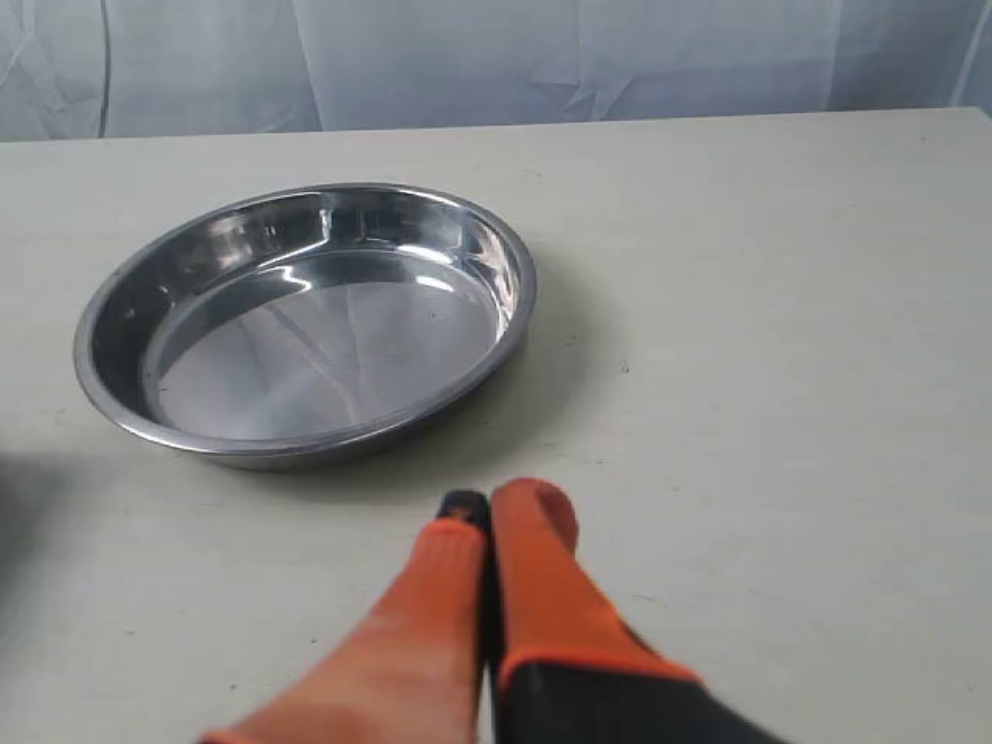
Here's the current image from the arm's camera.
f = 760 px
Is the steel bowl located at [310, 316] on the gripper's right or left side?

left

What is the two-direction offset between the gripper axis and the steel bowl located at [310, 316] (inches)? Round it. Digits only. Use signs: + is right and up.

[-4, -3]

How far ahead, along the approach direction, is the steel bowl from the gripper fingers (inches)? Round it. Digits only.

13

